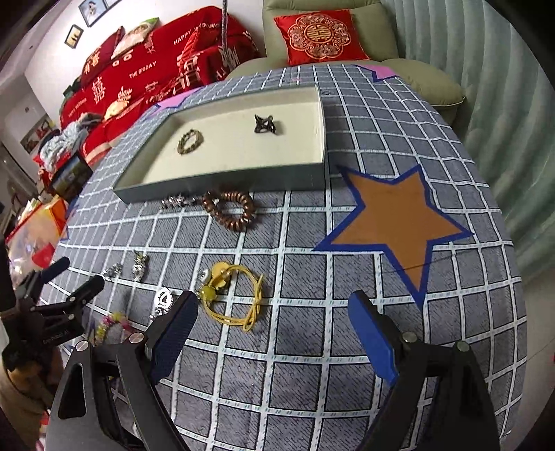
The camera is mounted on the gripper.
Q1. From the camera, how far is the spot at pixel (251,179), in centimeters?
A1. The spot at pixel (251,179) sits about 20.3 cm away.

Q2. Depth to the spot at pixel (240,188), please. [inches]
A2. The camera is 8.5 in from the spot at pixel (240,188).

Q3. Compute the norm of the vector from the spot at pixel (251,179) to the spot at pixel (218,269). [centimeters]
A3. Looks like 9.1 cm.

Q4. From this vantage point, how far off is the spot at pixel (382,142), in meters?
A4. 0.226 m, roughly.

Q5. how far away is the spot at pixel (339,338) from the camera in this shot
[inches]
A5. Approximately 5.3 in.

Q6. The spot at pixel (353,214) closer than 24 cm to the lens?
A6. Yes

